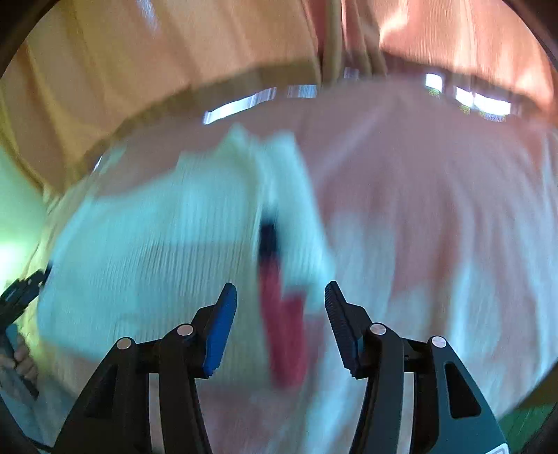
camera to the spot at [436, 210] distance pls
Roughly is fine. 18 centimeters
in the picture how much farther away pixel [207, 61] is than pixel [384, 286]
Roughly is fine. 15 centimeters
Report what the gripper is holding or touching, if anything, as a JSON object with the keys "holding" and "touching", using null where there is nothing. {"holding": null, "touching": null}
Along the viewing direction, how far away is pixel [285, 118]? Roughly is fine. 31 centimeters
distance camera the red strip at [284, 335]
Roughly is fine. 14 centimeters
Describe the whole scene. A pale blue-green piece of fabric with a red and dark section along one side lies on a pinkish-brown surface, seen in a blurry view. Two black gripper fingers reach in from the bottom edge, and peach and tan drapes hang in the background. Some bright patches show near the top, and there is a bit of green at the left edge.
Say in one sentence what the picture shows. The picture shows a black two-fingered gripper in front of a pale blue-green cloth with a red part, lying on a pinkish-brown surface.
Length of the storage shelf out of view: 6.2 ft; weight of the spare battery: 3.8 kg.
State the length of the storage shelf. The storage shelf is 6.2 ft long.
